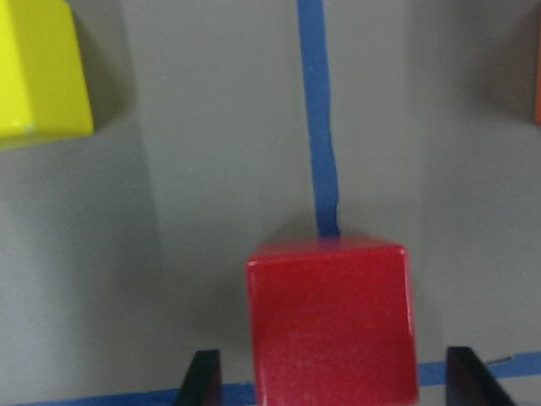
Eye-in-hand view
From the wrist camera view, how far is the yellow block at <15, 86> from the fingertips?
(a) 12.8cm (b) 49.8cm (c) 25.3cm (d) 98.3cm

a

